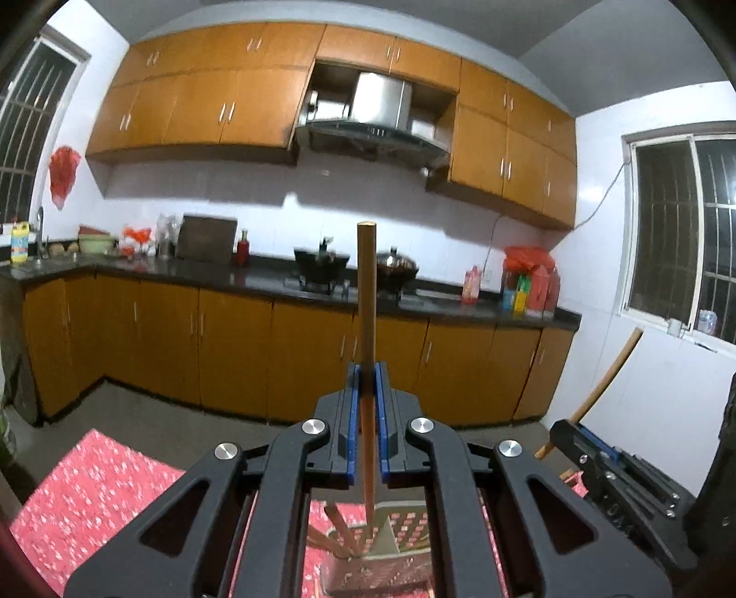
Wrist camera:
the range hood at pixel x=368, y=133 depth: 129 centimetres
the perforated metal holder at pixel x=405, y=524 depth: 23 centimetres
the surface at x=408, y=314 depth: 136 centimetres
the surface at x=573, y=285 depth: 167 centimetres
the surface at x=129, y=215 depth: 150 centimetres
the surface at x=388, y=329 depth: 136 centimetres
sensor-to-surface at x=226, y=279 distance: 127 centimetres
